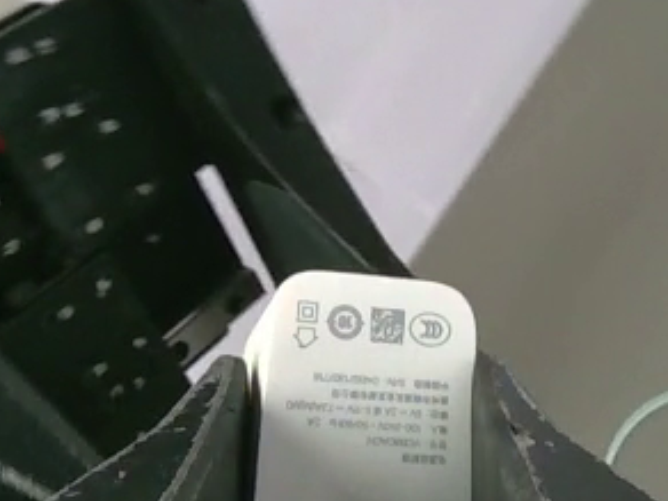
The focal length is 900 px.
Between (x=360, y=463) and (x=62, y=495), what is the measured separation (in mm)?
46

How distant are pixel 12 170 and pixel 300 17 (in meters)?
0.687

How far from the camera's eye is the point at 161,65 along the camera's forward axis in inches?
8.10

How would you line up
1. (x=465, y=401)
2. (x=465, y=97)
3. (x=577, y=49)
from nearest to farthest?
(x=465, y=401), (x=577, y=49), (x=465, y=97)

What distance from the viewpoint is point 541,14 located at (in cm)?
93.5

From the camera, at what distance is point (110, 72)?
0.656 feet

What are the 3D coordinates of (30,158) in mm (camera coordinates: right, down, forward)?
(-64, -19, 193)

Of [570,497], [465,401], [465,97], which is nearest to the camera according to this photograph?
[570,497]

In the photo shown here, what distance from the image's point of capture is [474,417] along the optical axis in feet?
0.396

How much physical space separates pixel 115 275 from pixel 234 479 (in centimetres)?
10.8

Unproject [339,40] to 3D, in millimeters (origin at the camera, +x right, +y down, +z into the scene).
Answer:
(6, -203, 868)

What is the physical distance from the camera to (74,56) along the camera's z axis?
0.195m

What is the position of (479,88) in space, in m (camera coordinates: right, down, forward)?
(0.153, -0.170, 0.932)

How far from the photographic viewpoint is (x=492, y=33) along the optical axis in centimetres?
92.2

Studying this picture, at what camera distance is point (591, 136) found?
0.754 metres

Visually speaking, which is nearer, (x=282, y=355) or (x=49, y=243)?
(x=282, y=355)

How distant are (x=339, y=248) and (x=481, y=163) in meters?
0.693

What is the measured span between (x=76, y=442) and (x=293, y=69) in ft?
2.367

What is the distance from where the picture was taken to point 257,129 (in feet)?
0.648

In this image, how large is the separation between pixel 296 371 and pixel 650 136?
62.7 centimetres

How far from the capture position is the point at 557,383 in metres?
0.628

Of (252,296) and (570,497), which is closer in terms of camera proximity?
(570,497)

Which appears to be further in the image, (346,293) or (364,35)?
(364,35)
